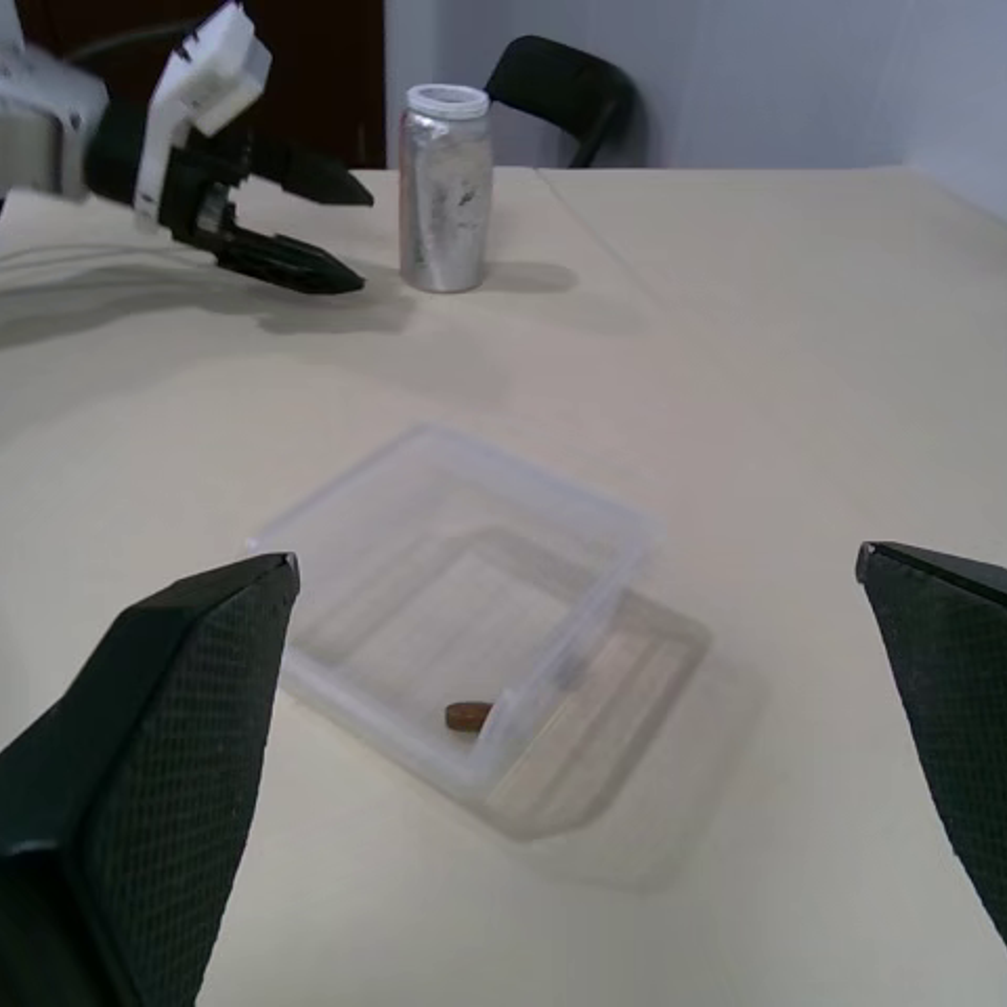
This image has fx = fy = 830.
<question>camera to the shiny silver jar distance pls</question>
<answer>46.8 centimetres</answer>
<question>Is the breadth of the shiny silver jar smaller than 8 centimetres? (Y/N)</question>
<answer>Y</answer>
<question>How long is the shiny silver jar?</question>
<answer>11.7 centimetres</answer>
